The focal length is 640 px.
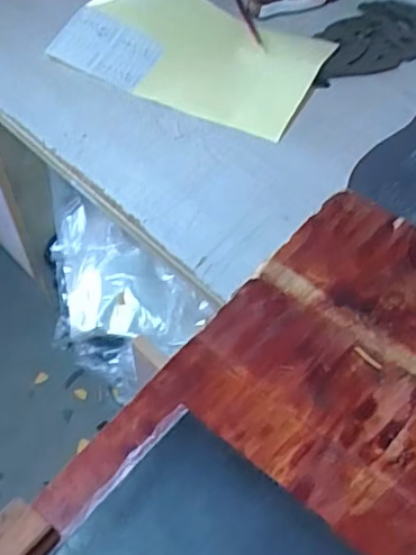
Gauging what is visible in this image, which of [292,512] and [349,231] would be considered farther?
[349,231]

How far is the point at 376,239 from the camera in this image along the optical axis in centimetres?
54.2

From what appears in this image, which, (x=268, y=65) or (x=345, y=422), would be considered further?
(x=268, y=65)

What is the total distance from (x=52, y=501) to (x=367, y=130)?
571 millimetres

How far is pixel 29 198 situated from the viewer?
1268 millimetres

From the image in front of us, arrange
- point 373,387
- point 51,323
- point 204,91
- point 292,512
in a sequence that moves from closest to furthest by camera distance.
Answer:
1. point 292,512
2. point 373,387
3. point 204,91
4. point 51,323

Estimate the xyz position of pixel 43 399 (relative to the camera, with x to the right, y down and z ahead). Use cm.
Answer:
(-38.0, 28.2, 143.9)

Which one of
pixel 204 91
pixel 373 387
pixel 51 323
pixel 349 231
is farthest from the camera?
pixel 51 323

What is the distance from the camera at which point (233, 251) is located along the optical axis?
0.707 m

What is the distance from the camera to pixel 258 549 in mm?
399

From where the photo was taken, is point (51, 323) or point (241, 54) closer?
point (241, 54)

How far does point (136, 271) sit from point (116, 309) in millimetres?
77

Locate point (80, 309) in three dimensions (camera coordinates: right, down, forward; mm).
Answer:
(-233, 59, 1148)

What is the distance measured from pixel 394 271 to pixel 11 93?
0.599 m

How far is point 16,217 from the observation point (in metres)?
1.249

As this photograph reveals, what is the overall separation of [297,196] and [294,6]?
354 millimetres

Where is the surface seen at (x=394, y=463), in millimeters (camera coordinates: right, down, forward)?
(124, 124, 432)

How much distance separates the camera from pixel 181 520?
1.350ft

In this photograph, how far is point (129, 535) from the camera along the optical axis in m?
0.407

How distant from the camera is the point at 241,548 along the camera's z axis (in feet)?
1.310

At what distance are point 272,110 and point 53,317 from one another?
0.927m

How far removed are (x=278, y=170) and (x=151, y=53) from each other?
0.265m

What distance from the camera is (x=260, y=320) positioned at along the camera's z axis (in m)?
0.498
